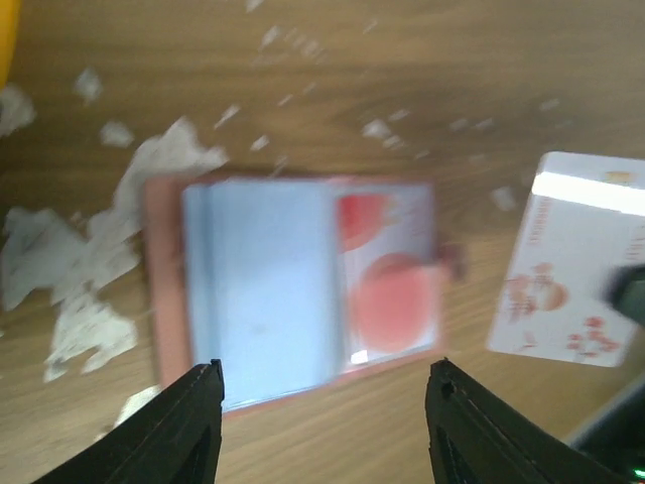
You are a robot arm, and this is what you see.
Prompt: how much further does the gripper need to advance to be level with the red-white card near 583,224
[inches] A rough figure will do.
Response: 2 inches

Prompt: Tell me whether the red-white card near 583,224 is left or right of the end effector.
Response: Right

